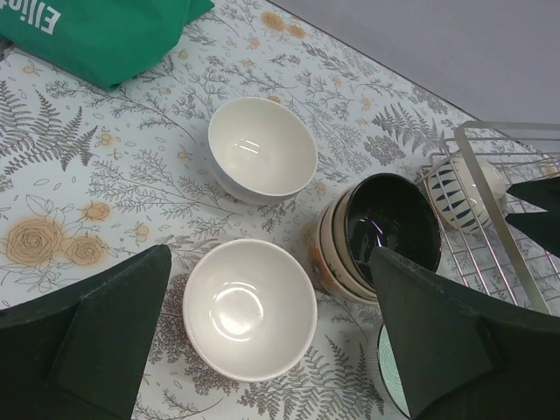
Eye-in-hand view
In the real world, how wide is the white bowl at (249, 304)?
Roughly 11.5 centimeters.
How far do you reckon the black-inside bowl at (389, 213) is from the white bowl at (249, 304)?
It comes to 16.6 centimeters.
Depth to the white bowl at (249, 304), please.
I'd estimate 33.0 centimeters.
